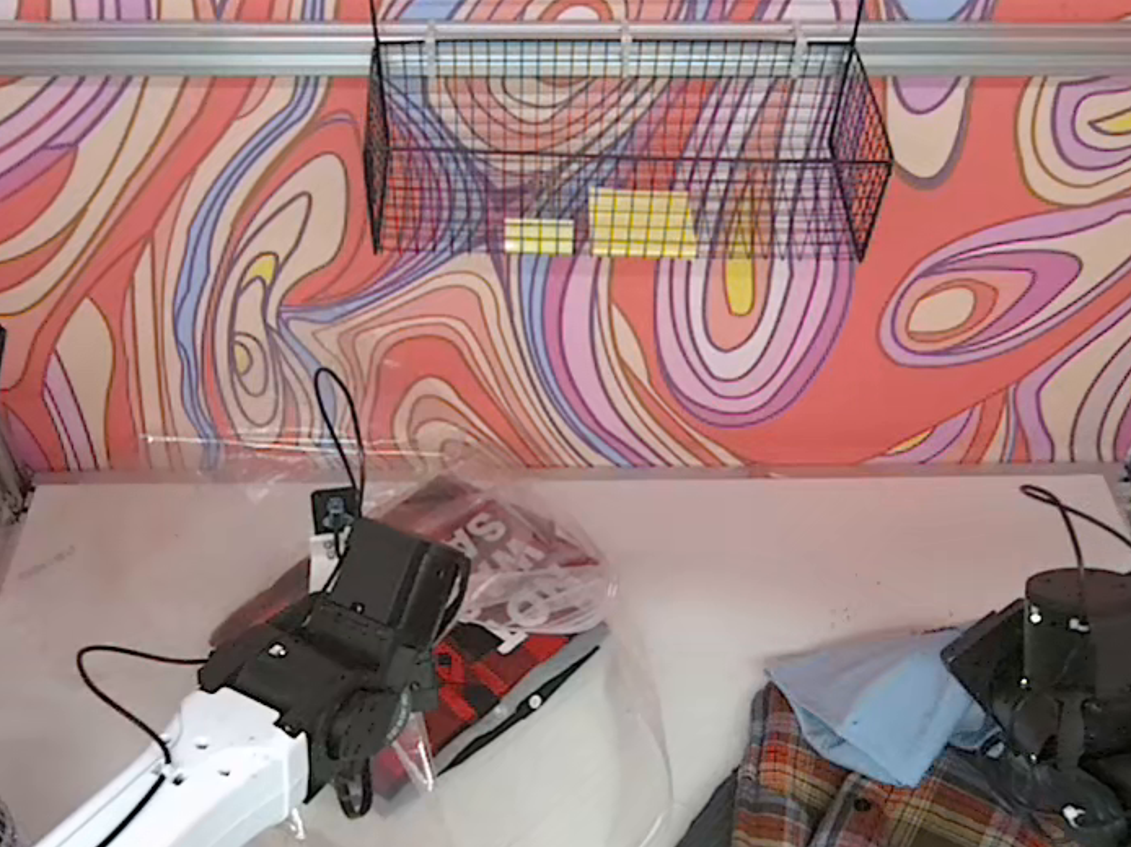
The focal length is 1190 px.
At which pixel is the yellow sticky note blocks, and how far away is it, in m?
(636, 223), 0.840 m
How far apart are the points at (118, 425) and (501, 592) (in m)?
0.456
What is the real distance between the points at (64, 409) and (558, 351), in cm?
50.3
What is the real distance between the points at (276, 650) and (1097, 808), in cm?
41.9
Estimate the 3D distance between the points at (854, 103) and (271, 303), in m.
0.544
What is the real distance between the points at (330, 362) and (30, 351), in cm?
28.7
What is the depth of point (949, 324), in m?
1.140
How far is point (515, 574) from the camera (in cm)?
107.3
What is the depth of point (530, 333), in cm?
114.7
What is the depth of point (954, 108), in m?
0.985
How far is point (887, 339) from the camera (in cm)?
115.9
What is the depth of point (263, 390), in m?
1.194
